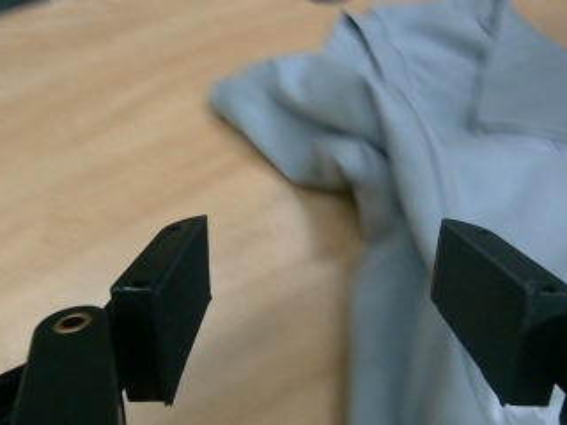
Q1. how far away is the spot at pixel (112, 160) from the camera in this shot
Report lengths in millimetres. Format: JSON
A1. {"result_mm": 223}

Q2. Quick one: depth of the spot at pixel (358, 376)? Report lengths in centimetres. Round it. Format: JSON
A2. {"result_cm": 17}

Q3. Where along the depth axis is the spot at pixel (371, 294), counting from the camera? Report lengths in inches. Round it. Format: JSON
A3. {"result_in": 7}

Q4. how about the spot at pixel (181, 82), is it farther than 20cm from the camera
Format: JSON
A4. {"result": true}

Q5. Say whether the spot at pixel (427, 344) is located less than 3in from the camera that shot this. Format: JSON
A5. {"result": false}

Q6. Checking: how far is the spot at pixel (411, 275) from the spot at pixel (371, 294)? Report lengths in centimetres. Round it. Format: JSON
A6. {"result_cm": 2}

